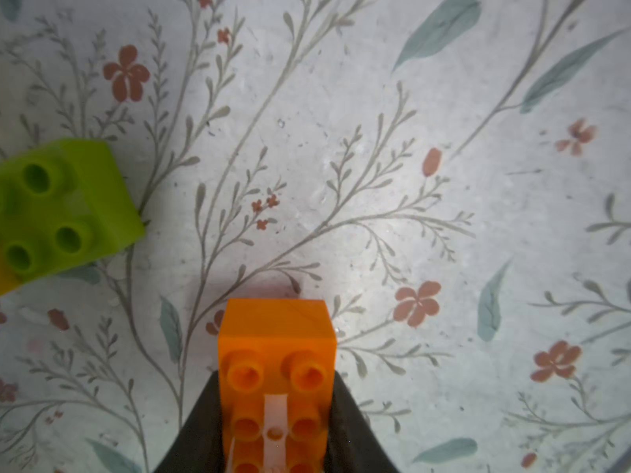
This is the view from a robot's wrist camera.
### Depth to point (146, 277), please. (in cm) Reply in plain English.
The distance from the camera to point (146, 277) is 9.0cm.

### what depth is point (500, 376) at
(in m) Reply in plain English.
The distance between the lens and point (500, 376) is 0.116m.

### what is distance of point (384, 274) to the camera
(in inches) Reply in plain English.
In this image, the depth of point (384, 274) is roughly 3.9in.

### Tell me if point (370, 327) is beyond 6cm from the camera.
Yes.

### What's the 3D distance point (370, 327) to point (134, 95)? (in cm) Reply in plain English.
The distance separating point (370, 327) and point (134, 95) is roughly 11.0cm.

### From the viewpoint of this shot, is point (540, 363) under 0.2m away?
Yes.

